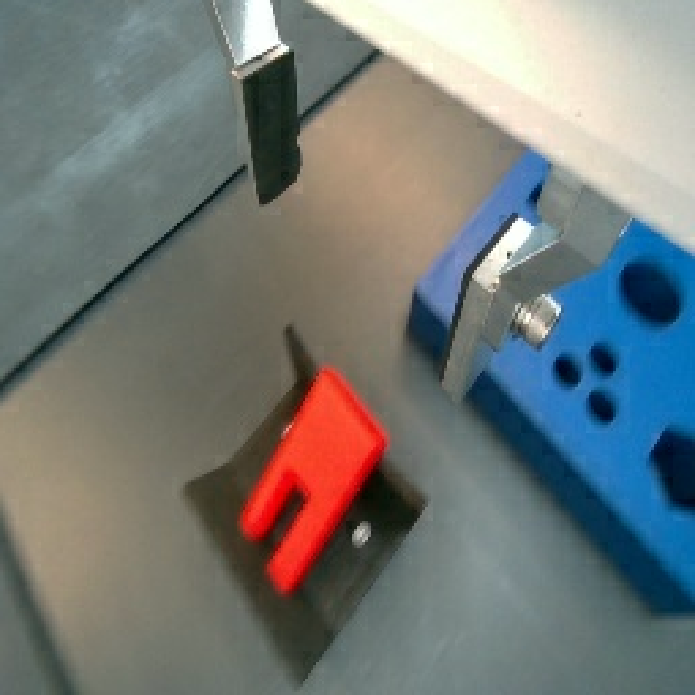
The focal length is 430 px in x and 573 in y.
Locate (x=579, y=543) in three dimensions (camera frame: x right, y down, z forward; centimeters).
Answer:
(16.3, 10.4, 30.1)

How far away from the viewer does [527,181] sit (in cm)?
34.2

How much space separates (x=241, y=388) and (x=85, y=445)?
0.126m

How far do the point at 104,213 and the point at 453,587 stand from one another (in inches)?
14.13

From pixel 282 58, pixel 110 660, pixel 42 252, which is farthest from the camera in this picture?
pixel 42 252

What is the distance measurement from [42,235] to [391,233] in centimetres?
29.5

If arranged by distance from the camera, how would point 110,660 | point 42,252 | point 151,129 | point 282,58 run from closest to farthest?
point 282,58 < point 110,660 < point 42,252 < point 151,129

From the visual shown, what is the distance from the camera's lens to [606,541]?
0.285 m

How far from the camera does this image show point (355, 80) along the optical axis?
45.1cm

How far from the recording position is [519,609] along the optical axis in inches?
11.36

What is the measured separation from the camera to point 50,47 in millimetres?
330

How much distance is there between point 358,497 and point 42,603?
0.230 metres

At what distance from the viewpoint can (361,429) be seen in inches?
9.69

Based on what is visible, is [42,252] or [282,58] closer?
[282,58]

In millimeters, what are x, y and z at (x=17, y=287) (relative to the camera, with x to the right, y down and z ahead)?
(-270, -37, 339)

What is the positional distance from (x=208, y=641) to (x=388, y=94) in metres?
0.408

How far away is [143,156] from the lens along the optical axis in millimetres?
368

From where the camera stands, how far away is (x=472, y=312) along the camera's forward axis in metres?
0.114

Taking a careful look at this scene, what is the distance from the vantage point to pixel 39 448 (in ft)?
1.077

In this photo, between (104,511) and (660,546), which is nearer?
(660,546)

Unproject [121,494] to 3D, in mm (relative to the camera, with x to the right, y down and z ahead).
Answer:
(-171, 84, 316)

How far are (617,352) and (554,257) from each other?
0.244 metres

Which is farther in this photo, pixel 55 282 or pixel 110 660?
pixel 55 282
